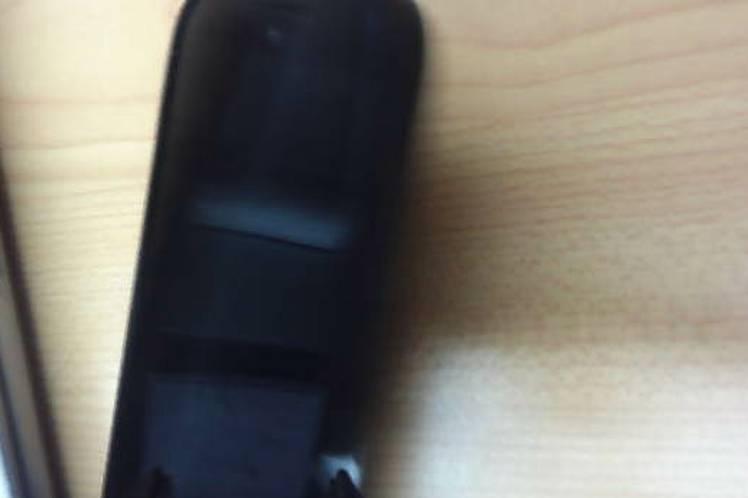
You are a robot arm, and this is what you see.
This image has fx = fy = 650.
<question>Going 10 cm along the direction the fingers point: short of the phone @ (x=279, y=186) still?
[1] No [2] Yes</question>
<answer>[1]</answer>
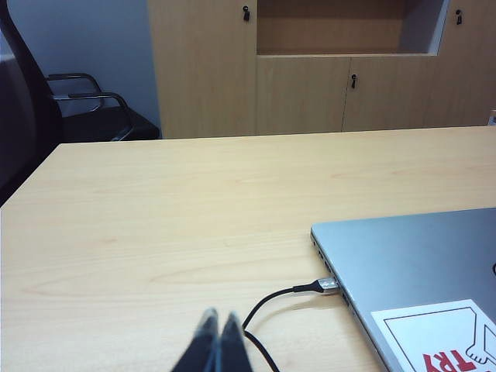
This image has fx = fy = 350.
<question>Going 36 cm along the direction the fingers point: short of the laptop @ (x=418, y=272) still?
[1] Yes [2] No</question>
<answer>[2]</answer>
